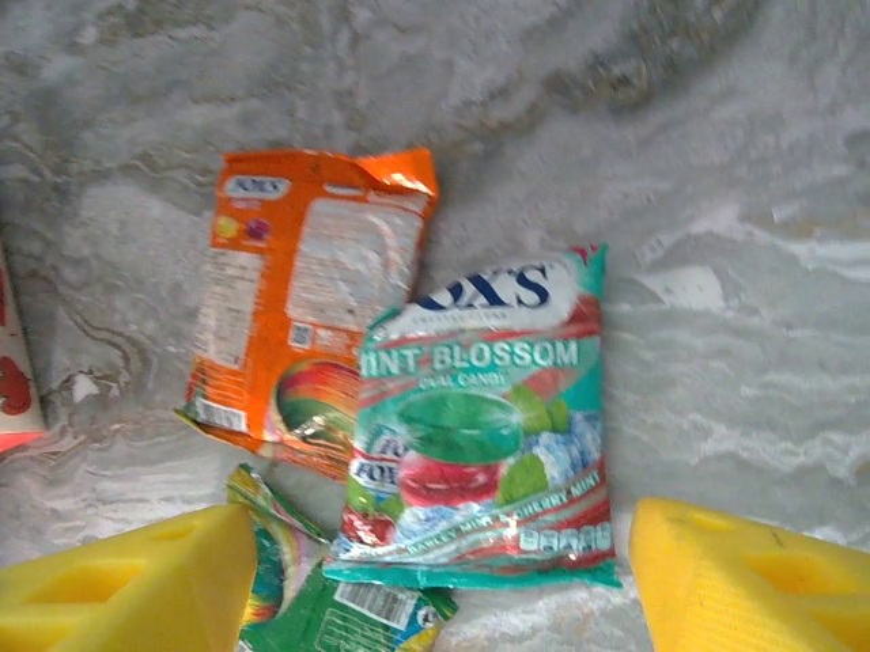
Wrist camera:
Suppose the teal packet at [477, 421] was accidentally set down in the orange packet at [299, 285]'s spot. To return it, should it go left or right in this view?
(a) left
(b) right
b
Which direction would be a mistaken instruction for sliding from the teal packet at [477, 421] over to the orange packet at [299, 285] in this image, right or left?
(a) left
(b) right
b
